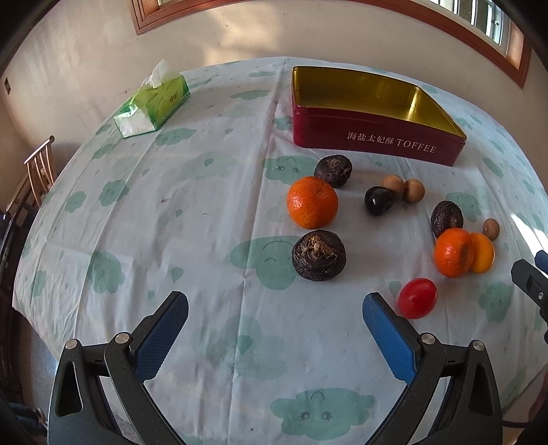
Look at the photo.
The estimated depth of the red cherry tomato from the camera is 0.112 metres.
The dark wrinkled fruit located at (x=318, y=255) is approximately 0.037 metres in width.
The direct distance between the green tissue pack located at (x=162, y=91) and the dark wrinkled fruit located at (x=318, y=255) works out to 0.364 metres.
The dark wrinkled fruit located at (x=318, y=255) lies at roughly 0.135 metres from the camera.
